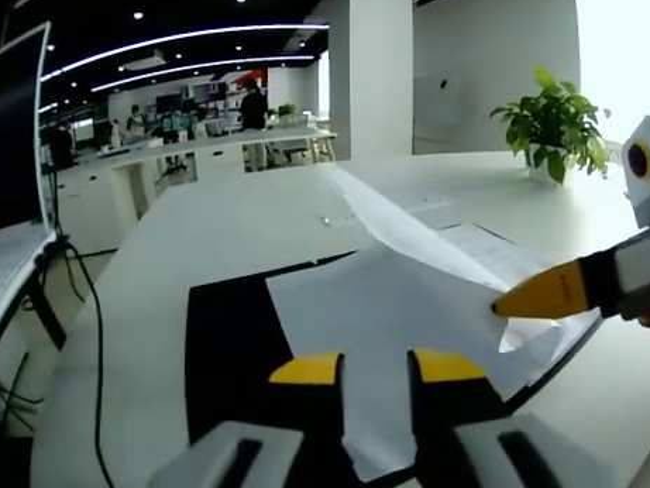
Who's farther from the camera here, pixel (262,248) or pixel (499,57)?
pixel (499,57)

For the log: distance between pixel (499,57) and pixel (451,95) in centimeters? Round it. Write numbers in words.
seventy-five centimetres

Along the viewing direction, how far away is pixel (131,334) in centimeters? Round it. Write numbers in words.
thirty centimetres

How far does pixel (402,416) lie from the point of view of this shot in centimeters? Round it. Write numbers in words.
twenty centimetres

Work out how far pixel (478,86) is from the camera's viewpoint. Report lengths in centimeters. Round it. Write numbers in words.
two hundred fifty-five centimetres

